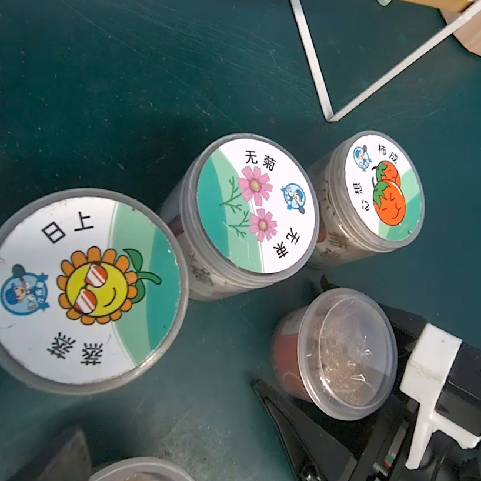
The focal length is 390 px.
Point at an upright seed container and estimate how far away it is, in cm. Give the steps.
Position in the image: (339, 357)
Opposite edges: (310, 401), (369, 296)
Span in pixels = sqrt((369 - 310)**2 + (401 - 296)**2) = 120 px
Physical span ~ 7.6 cm
Depth = focal length * physical span / span in pixels = 390 * 7.6 / 120 = 24.7 cm
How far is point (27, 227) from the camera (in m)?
0.16
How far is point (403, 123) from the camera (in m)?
0.45
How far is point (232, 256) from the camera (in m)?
0.20
